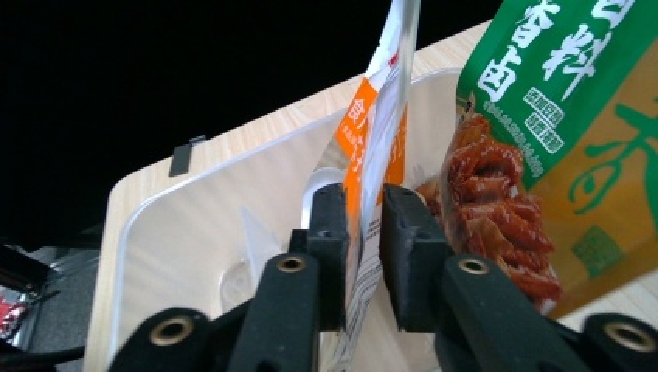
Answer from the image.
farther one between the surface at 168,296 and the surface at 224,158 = the surface at 224,158
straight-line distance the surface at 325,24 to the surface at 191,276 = 75.7 centimetres
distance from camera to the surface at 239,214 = 23.9 centimetres
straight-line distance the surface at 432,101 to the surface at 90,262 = 132.1 centimetres
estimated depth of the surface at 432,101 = 22.6 centimetres
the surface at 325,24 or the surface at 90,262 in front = the surface at 325,24
